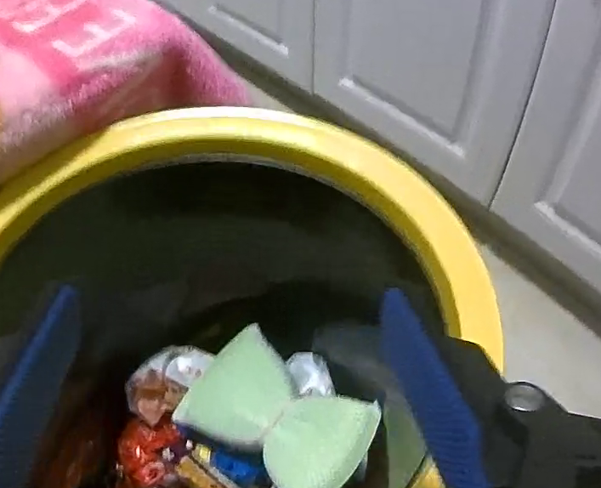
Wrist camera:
Estimate depth: point (x=291, y=221). Use cm. Its depth is about 32 cm.
I'd like the distance from the camera to point (x=575, y=369). Use cm. It's about 69 cm away.
Note to self: check how much farther point (x=412, y=99) is from the camera than point (x=158, y=270). Use cm. It's 41 cm farther away.
Can you tell how far point (x=133, y=481) is from the camera, in cm? About 36 cm.
What is the depth value of point (x=449, y=117), in cm? Point (x=449, y=117) sits about 74 cm away.
How much distance separates the camera from point (x=551, y=320), in cm? Maybe 74 cm.
how far is point (x=449, y=117) from point (x=133, y=481) in real life
Use cm. Estimated: 63 cm.
I want to know how far point (x=575, y=369) is from point (x=158, y=270). Use cm. They're about 64 cm apart.
